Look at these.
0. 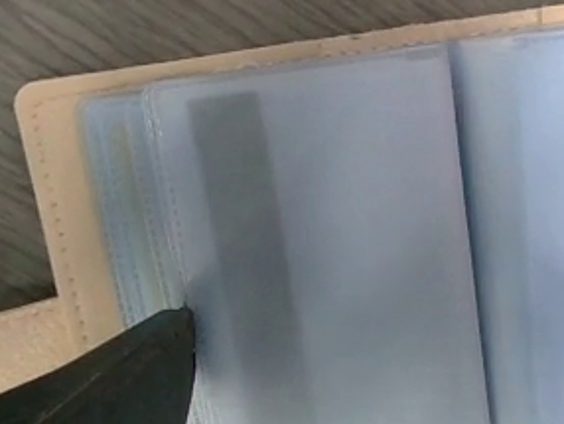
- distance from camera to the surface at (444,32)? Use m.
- 0.150m
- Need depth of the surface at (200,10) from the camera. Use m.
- 0.153m
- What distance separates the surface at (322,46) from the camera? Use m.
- 0.152m
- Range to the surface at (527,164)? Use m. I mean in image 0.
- 0.145m
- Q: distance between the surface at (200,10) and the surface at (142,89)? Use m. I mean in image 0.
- 0.019m
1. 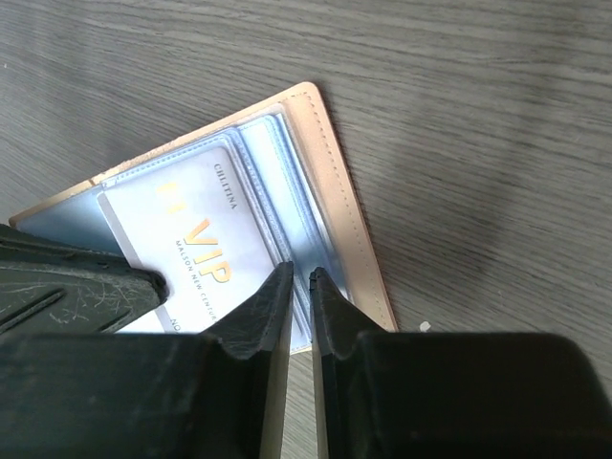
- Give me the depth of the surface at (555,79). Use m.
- 0.099m
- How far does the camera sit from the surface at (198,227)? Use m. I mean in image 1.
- 0.146m
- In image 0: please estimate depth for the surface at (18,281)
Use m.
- 0.166m
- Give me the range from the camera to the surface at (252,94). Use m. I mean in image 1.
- 0.151m
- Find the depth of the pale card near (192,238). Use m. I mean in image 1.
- 0.147m
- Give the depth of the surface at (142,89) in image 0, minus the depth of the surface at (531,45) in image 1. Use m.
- 0.051m
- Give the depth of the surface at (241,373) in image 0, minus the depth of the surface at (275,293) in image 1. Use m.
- 0.044m
